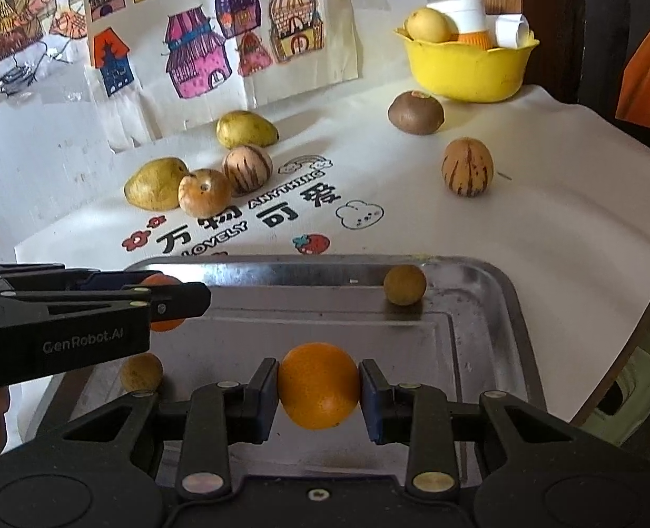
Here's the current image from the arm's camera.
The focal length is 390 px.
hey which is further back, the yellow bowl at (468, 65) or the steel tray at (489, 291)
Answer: yellow bowl
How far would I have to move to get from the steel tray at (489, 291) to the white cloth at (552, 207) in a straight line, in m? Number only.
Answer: 0.137
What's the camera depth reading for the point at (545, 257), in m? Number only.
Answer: 0.274
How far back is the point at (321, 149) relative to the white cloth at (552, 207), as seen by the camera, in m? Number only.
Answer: 0.128
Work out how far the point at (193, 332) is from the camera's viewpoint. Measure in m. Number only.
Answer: 0.263
